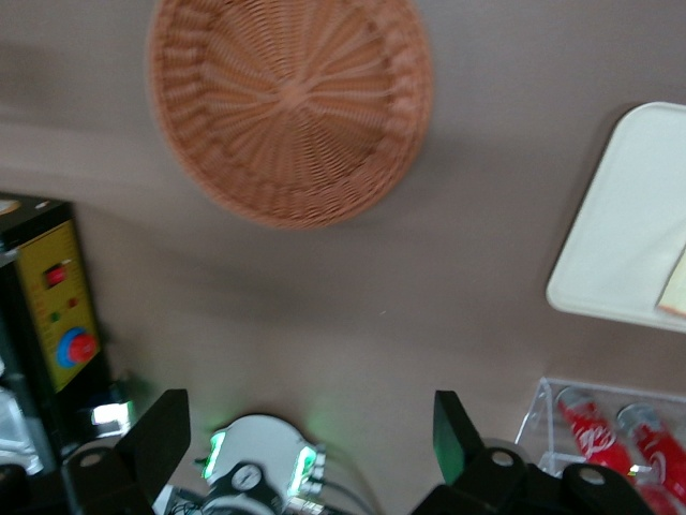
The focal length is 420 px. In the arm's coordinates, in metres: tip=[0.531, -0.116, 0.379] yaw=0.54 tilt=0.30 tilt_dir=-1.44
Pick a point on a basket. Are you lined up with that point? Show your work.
Basket: at (291, 97)
Spot straight below the gripper: (369, 180)
Offset right in the picture ~ -0.092 m
Offset up in the picture ~ 0.086 m
Picture right, in the arm's axes = (cos(yaw), sin(yaw)) = (cos(0.54), sin(0.54)) = (0.858, 0.514)
Picture up, in the arm's axes = (-sin(yaw), cos(yaw)) = (-0.514, 0.858)
Move = offset right * picture right + offset up * picture up = -0.092 * (0.858, 0.514) + 0.086 * (-0.514, 0.858) = (-0.123, 0.026) m
Target = tip + move = (0.531, -0.116) + (-0.123, 0.026) = (0.408, -0.090) m
Length of the move = sqrt((-0.123)**2 + 0.026**2) = 0.126 m
Lined up (within 0.02 m)? 0.126 >= 0.02, so no
